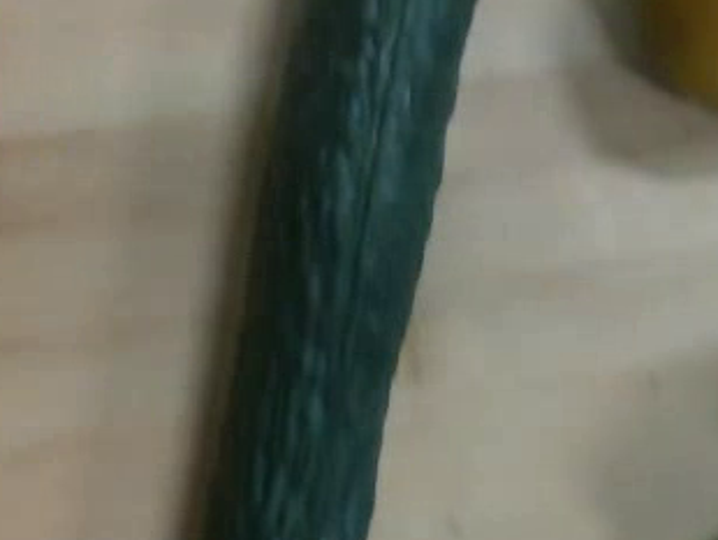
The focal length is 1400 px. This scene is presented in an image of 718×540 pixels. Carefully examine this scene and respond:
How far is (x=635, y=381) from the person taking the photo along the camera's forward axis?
1.091ft

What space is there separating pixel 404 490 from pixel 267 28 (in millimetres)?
117

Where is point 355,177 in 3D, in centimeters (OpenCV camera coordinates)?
(-0.1, -2.0, 30.1)

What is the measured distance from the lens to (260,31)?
346 millimetres

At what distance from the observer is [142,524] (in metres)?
0.32

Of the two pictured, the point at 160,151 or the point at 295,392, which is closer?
the point at 295,392

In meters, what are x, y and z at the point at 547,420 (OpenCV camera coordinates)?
(0.044, 0.035, 0.330)

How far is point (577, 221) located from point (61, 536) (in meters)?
0.14

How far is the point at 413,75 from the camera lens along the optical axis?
12.07 inches

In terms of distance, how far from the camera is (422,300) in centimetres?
33.4

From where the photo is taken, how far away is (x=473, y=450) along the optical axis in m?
0.33

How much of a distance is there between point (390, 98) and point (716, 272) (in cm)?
9.2

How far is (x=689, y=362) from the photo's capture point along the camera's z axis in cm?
33.4

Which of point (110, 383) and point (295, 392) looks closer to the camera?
point (295, 392)

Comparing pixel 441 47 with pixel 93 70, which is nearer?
pixel 441 47

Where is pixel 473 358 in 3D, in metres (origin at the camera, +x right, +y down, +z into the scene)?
(0.027, 0.021, 0.332)

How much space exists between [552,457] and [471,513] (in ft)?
0.07

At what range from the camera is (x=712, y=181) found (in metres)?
0.34

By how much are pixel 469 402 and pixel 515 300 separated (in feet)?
0.09

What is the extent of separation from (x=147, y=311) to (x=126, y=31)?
70mm

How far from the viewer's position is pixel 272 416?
0.29m
